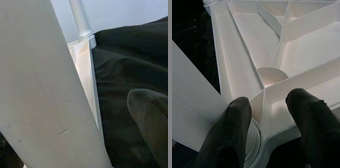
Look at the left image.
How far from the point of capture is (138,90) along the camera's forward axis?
0.095 meters

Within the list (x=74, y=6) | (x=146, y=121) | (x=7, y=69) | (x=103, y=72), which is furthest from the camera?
(x=74, y=6)

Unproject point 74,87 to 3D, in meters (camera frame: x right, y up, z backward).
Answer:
(-0.004, -0.001, -0.063)

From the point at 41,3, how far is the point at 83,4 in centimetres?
50.4

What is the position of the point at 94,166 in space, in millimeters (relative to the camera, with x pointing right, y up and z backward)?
(5, -37, -72)

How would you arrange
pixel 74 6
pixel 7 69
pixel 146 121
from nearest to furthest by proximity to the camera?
pixel 7 69
pixel 146 121
pixel 74 6

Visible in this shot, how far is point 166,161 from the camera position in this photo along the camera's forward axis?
72 millimetres

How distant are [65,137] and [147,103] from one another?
45 millimetres

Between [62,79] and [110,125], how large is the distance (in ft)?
0.408

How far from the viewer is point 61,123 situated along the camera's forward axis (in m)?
0.060

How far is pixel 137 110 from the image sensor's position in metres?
0.092

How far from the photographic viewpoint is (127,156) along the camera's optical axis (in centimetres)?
13.0

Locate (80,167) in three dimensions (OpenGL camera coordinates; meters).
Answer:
(-0.001, -0.036, -0.068)

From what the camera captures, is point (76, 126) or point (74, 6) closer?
point (76, 126)

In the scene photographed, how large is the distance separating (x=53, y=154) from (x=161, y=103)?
0.053 meters

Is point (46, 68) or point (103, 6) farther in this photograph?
point (103, 6)

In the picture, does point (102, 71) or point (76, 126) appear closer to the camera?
point (76, 126)

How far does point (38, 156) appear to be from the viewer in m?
0.062

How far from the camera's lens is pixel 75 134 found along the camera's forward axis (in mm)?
64

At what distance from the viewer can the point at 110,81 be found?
0.850 ft

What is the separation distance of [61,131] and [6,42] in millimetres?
39

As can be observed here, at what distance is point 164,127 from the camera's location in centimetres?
7.0

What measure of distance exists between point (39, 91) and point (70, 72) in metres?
0.015
